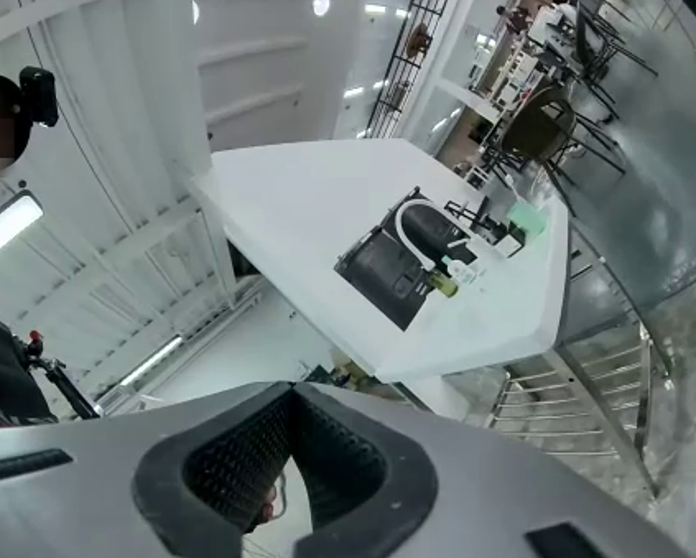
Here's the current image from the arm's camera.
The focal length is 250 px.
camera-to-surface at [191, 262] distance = 2.85m
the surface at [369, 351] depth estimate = 1.60m
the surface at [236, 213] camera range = 1.65m
